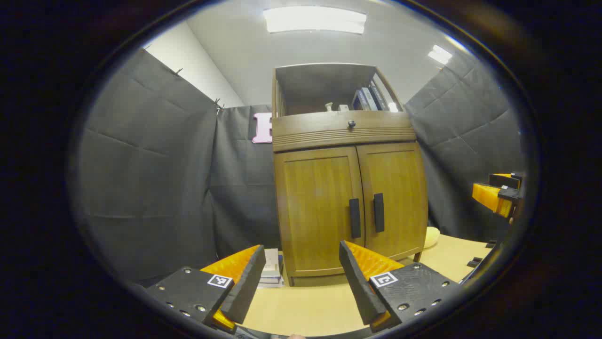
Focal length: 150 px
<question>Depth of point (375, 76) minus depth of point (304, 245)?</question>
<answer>18.8 cm</answer>
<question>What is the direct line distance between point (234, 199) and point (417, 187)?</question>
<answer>105.7 cm</answer>
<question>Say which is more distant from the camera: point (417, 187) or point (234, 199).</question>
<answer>point (234, 199)</answer>
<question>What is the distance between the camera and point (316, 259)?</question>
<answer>44.8 cm</answer>
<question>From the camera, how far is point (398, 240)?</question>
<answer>41.6 cm</answer>
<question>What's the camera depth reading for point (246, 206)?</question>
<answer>97.2 cm</answer>
